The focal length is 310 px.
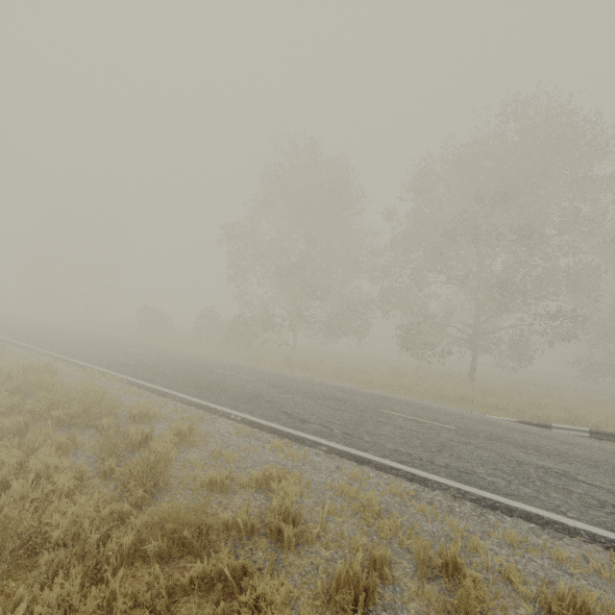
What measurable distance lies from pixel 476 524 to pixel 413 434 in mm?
3176

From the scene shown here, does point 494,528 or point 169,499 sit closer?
point 169,499

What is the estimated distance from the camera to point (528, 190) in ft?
61.0

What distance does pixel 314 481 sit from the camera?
17.5 ft

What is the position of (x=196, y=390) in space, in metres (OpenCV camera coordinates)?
(-3.54, 2.65, 9.81)

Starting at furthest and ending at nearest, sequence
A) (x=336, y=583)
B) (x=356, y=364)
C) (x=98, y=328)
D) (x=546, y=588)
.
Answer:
1. (x=98, y=328)
2. (x=356, y=364)
3. (x=546, y=588)
4. (x=336, y=583)

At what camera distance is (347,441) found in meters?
7.00

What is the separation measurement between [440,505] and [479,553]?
3.65ft

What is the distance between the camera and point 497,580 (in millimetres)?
3580

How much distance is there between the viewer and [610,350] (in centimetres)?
2266

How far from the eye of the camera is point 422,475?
5801 mm

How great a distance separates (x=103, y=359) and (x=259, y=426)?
9190 mm

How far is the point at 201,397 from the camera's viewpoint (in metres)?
9.18

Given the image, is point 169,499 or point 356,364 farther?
point 356,364

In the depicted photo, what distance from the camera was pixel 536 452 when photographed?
7617 millimetres

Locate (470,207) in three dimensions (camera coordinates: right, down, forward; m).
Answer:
(8.82, -5.44, 16.66)

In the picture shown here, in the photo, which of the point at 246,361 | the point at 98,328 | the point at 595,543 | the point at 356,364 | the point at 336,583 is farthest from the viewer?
the point at 98,328

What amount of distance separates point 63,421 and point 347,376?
43.0ft

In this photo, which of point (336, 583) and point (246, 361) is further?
point (246, 361)

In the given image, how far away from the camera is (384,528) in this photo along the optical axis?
162 inches
